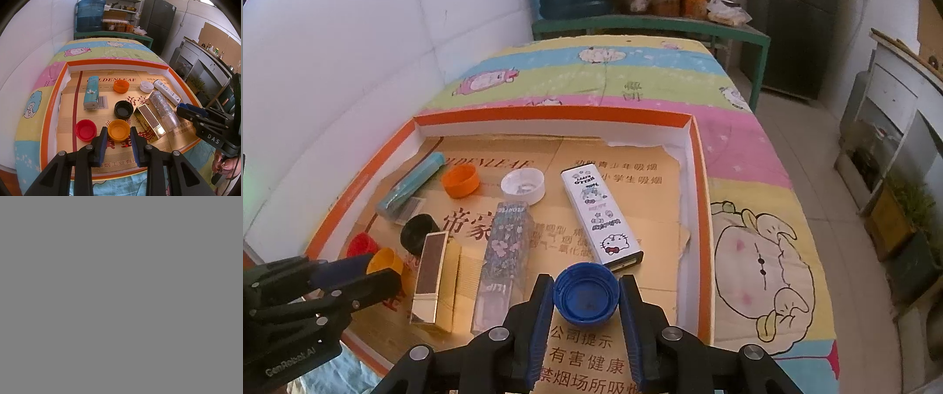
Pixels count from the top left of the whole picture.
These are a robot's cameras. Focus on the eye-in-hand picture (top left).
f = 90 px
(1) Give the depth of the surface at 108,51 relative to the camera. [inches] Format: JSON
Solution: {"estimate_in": 12.7}
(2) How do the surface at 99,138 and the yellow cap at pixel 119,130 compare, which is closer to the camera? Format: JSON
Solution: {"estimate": "surface at 99,138"}
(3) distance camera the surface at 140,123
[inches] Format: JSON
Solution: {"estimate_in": 5.8}
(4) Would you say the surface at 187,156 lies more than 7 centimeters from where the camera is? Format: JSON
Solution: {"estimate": true}
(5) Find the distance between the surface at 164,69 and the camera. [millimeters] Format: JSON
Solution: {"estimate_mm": 253}
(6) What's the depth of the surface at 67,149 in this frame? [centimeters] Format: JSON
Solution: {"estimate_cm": 10.3}
